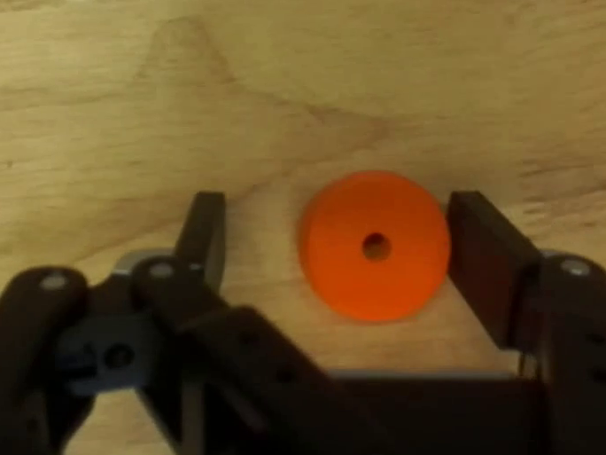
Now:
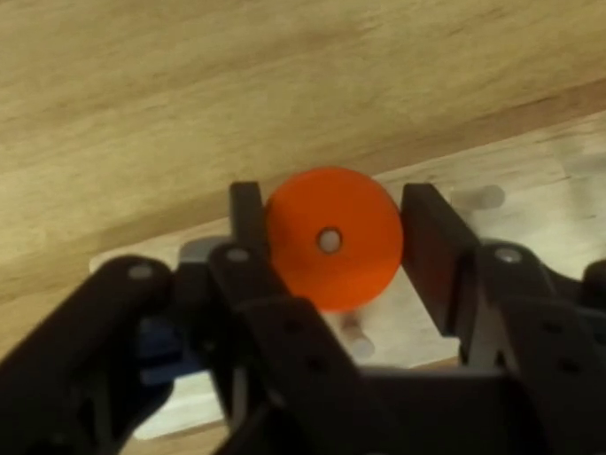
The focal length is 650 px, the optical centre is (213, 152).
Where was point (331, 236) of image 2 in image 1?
moved
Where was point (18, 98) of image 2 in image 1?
out of view
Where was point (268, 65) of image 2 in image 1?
out of view
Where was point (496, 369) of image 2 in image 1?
on the gripper
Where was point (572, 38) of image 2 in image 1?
out of view
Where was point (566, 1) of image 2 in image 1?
out of view
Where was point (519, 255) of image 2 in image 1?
on the gripper
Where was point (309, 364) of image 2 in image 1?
on the gripper
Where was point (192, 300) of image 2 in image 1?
on the gripper
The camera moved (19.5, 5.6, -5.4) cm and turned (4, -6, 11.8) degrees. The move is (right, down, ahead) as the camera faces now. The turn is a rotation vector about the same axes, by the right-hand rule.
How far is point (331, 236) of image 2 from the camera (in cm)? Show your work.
Match in image 1: it moved, so can't triangulate
Estimated depth ≈ 15.9 cm
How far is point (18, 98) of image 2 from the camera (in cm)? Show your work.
Match in image 1: out of view, so can't triangulate
Estimated depth ≈ 20.9 cm
